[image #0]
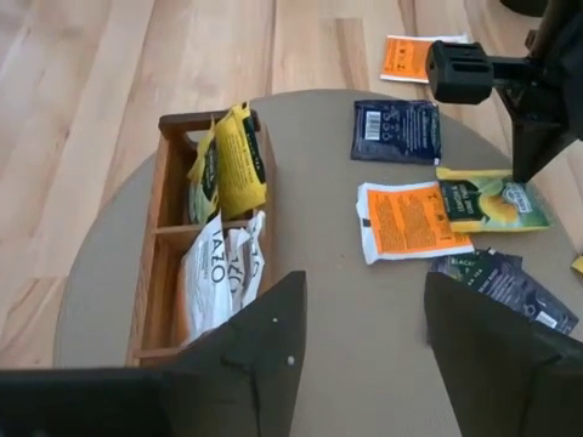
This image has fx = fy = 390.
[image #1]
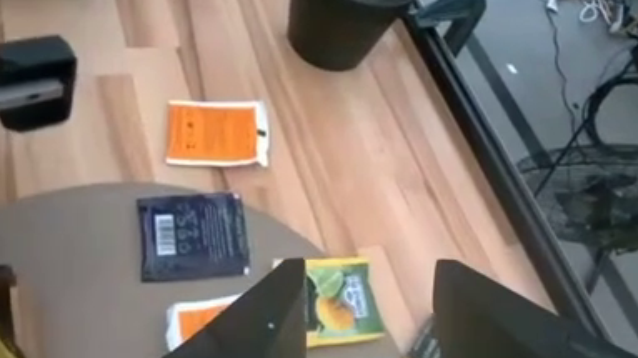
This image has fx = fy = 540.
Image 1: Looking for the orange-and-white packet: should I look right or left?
Left.
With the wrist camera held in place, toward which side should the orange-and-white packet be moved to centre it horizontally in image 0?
Left.
